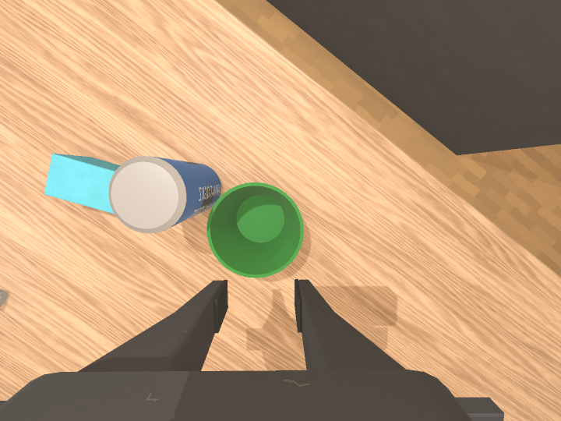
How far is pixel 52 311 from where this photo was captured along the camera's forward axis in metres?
0.350

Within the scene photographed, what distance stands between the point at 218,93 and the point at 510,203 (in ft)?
3.983

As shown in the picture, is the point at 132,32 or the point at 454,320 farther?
the point at 454,320

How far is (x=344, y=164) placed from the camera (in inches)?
13.08

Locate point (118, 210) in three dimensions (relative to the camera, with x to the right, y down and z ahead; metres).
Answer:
(-0.109, 0.000, 0.202)

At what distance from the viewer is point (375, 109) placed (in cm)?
106.9

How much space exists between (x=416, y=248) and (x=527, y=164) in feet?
3.541

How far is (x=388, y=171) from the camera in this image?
333 mm

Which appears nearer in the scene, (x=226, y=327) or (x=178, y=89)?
(x=178, y=89)

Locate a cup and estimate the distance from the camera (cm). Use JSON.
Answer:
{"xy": [255, 230], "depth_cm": 33.6}

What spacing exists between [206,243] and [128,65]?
207mm

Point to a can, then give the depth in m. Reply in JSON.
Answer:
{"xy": [161, 192], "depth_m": 0.201}

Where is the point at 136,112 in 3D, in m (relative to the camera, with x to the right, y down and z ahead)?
(-0.155, -0.106, 0.324)

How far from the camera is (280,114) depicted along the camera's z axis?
0.326 meters

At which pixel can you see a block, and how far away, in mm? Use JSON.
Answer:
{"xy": [80, 180], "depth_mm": 276}

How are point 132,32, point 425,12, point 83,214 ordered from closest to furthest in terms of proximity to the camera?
point 132,32
point 83,214
point 425,12

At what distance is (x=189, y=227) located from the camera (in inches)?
13.37

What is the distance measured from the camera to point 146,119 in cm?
32.5

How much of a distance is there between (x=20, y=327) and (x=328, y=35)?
1024 mm

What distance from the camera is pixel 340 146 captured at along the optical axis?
0.330m
